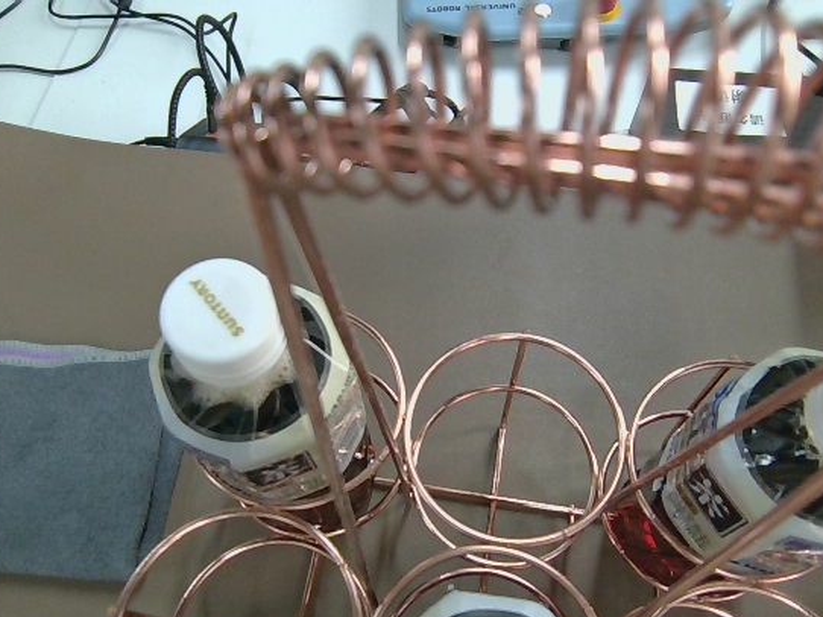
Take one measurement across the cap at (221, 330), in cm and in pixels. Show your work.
Actual size ≈ 3.5 cm
Edges: (202, 261), (237, 385)
Size in the image = √((237 − 202)² + (385 − 261)²) = 129 px
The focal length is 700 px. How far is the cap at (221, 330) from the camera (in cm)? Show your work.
Distance from the camera = focal length × actual size / size in the image = 700 × 3.5 / 129 = 19.0 cm
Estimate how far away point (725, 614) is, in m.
0.302
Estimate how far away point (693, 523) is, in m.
0.252
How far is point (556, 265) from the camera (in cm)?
43.5
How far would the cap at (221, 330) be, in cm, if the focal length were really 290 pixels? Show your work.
Distance from the camera = focal length × actual size / size in the image = 290 × 3.5 / 129 = 7.9 cm
